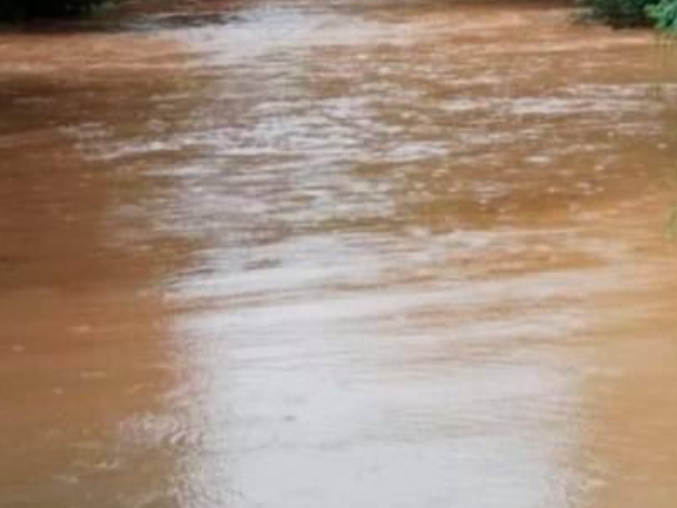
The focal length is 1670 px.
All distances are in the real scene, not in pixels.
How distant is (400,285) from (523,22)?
59.5ft

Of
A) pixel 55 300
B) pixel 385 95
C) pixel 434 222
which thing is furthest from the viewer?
pixel 385 95

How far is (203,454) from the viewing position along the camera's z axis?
502 cm

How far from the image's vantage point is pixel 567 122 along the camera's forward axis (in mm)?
12756

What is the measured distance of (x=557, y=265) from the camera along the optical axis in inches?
296

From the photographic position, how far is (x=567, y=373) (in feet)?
18.9

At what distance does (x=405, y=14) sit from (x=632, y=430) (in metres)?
23.0

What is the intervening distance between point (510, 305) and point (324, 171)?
411 cm

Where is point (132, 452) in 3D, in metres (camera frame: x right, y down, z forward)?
(-0.62, 0.60, 5.04)

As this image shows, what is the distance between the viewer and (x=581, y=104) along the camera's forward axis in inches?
553

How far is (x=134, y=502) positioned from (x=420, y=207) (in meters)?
4.82

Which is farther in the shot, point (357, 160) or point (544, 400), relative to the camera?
point (357, 160)

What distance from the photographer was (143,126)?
13.4 metres

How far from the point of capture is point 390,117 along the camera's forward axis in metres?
13.5

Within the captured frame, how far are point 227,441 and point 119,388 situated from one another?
734 mm

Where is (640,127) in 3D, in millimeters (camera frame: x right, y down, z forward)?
(2229, -930, 12287)

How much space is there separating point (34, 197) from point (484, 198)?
2699 mm

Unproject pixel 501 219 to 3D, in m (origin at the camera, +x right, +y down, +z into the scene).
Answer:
(0.86, -0.18, 8.75)

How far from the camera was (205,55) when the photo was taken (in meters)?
20.5

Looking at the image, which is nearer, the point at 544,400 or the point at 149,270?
the point at 544,400

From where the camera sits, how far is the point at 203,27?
25880 mm

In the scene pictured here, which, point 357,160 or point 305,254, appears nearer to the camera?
point 305,254

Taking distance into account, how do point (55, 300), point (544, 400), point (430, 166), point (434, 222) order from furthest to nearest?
point (430, 166) > point (434, 222) > point (55, 300) > point (544, 400)
